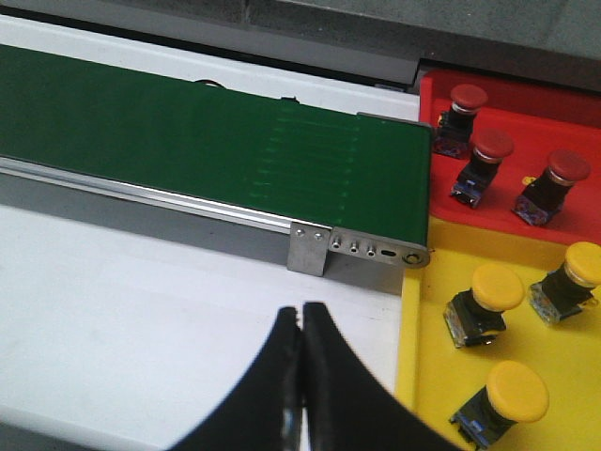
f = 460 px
<question>If the image were cropped to keep only x < width / 2, would the part of the yellow tray at x=439, y=376 be cut out?</question>
<answer>yes</answer>
<question>Before grasping, the arm should get the yellow button at x=498, y=288 into the image centre. Should the camera yaw right or left?</question>
<answer>right</answer>
